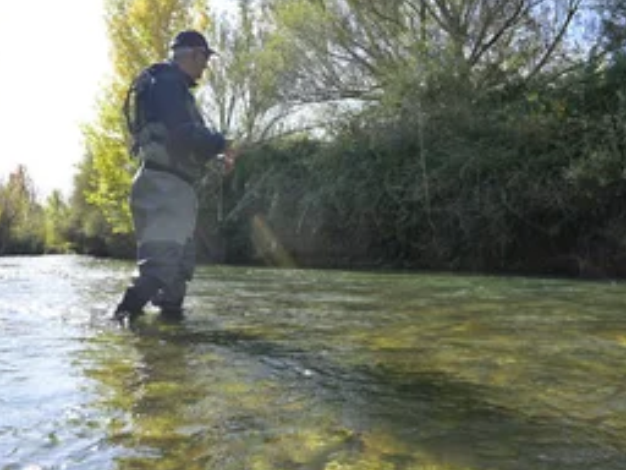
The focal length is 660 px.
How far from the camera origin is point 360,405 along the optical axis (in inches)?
106

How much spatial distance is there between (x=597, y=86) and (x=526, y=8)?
4463 mm

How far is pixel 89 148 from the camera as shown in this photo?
24.7m

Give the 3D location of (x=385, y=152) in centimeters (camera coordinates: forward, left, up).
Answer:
(1485, -161, 185)

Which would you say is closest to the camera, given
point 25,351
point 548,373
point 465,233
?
point 548,373

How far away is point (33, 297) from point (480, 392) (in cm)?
586

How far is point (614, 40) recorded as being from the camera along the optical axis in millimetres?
14569

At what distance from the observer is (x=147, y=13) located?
2235 centimetres

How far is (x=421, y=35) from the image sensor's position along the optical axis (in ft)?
52.8

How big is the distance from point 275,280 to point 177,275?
4909 mm

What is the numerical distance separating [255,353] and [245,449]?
1668 mm

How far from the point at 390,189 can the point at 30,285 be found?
762cm

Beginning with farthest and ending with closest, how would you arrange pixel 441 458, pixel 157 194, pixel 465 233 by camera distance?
pixel 465 233
pixel 157 194
pixel 441 458

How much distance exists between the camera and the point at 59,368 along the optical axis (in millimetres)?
3371

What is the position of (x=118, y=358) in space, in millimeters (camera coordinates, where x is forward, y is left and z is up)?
(3645, 1066, -674)

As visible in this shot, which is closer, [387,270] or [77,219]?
[387,270]

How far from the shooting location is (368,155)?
50.0 feet

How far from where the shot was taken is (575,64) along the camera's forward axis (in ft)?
46.7

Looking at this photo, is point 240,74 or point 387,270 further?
point 240,74

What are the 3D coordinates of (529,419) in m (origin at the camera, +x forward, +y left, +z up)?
(2.48, -0.81, -0.69)

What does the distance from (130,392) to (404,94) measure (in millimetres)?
12556

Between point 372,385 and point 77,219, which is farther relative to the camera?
point 77,219

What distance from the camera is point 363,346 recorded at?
408cm
